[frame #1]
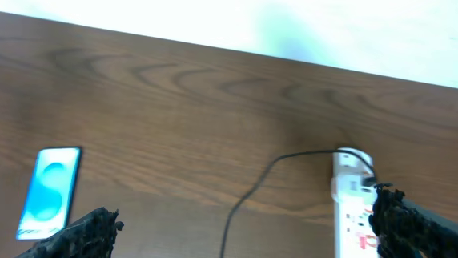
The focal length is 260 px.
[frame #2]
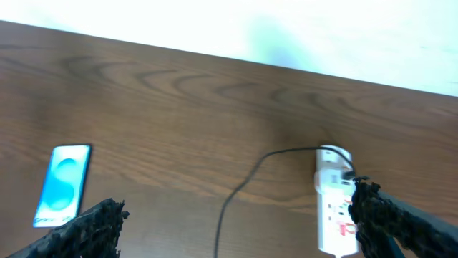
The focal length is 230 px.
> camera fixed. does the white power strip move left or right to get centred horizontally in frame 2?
left
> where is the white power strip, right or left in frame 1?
right
